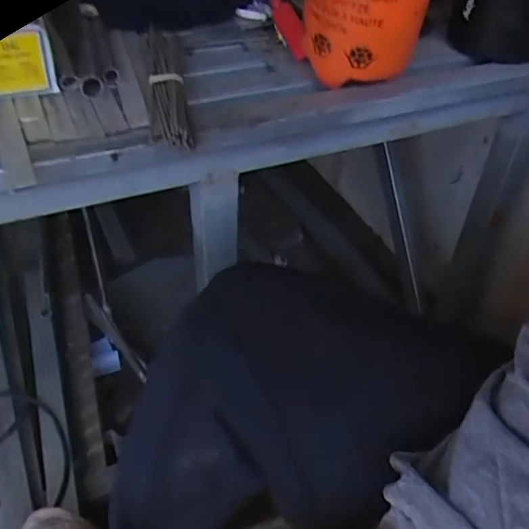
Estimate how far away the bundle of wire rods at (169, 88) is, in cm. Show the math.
Endpoints: (152, 27), (174, 147)
Real size ≈ 14.2 cm
Size in the image = √((174 - 152)² + (147 - 27)²) = 122 px
Focal length ≈ 530 px
Depth = focal length × real size / size in the image = 530 × 14.2 / 122 = 61.7 cm
